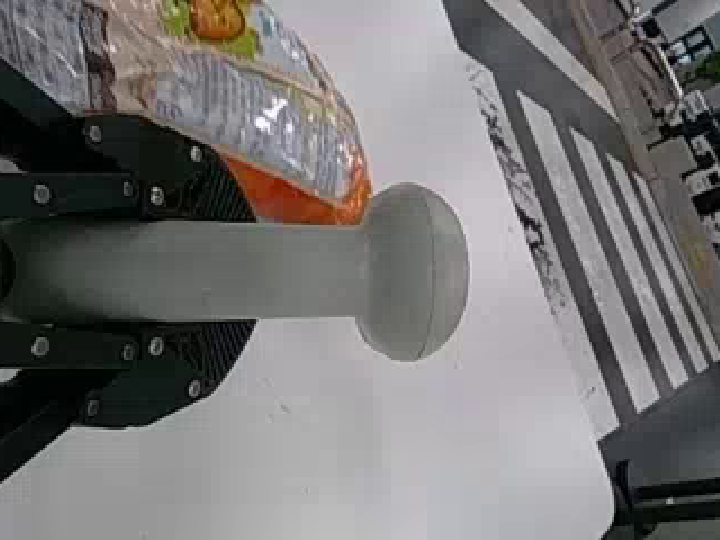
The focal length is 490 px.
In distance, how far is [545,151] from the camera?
325.8cm

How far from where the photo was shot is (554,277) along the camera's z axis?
2.55 metres

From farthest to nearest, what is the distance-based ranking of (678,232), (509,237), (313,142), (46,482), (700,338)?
(678,232) → (700,338) → (509,237) → (313,142) → (46,482)

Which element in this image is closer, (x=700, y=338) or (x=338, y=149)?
(x=338, y=149)

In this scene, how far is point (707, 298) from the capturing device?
217.90 inches

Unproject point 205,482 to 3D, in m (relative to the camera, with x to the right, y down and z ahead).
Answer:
(-0.070, 0.097, 0.231)

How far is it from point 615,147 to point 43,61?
5783 millimetres

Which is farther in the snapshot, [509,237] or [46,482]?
[509,237]

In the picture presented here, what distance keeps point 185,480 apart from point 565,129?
422.5 cm

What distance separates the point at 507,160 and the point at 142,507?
2756 millimetres

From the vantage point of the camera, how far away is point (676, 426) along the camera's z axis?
3.06m

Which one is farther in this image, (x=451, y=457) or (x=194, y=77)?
(x=451, y=457)

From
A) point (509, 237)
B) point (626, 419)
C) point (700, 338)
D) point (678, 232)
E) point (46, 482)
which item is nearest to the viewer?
point (46, 482)

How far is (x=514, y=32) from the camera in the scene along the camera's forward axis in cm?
386.8

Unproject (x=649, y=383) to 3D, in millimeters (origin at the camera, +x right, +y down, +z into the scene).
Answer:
(1871, 738, 2985)

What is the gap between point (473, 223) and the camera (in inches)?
19.49

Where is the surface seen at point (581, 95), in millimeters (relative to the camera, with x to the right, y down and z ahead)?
(2291, -1808, 4827)

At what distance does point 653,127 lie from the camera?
6142mm

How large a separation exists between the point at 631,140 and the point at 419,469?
6639 millimetres

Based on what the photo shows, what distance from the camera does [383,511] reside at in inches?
11.36

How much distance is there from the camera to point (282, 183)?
0.26 meters

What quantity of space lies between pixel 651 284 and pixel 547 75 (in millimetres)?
2030

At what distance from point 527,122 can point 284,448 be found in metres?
3.35
